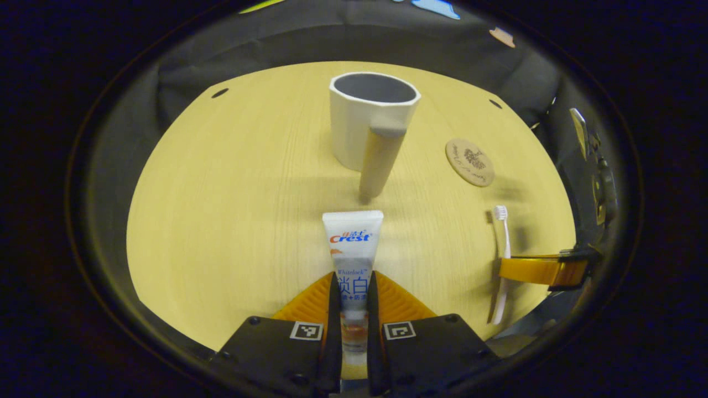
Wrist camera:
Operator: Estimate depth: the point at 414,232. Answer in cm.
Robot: Around 19.0 cm.
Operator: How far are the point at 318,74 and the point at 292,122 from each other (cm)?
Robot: Just about 23.7 cm.
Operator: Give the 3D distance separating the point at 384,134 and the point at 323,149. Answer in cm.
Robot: Straight line: 14.1 cm.
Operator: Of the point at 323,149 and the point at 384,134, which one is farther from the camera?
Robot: It's the point at 323,149.
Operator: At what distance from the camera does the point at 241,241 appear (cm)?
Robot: 17.2 cm from the camera.
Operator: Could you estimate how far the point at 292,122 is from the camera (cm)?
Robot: The point at 292,122 sits about 24.0 cm away.
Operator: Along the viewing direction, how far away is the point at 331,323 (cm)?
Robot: It's 7.0 cm away.
